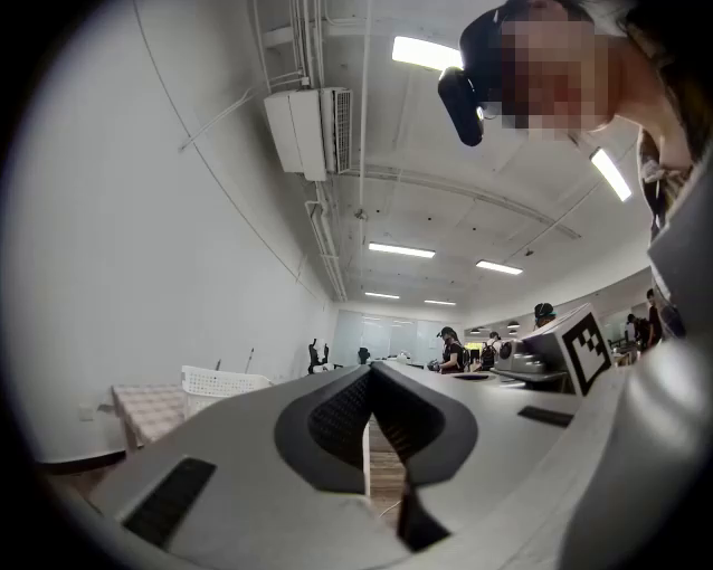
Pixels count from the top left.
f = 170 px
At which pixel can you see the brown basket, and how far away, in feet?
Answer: brown basket not found
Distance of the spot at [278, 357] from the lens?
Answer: ~8.3 ft
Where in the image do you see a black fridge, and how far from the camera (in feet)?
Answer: can't see any black fridge
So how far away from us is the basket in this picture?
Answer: ~1.7 ft
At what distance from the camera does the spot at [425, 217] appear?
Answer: ~8.8 ft
